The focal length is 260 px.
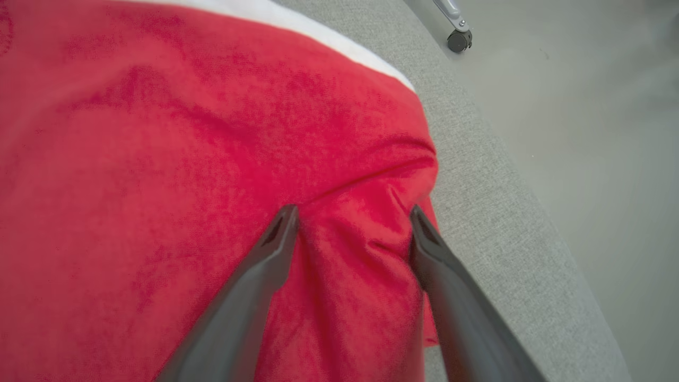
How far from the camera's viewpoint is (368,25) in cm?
16.5
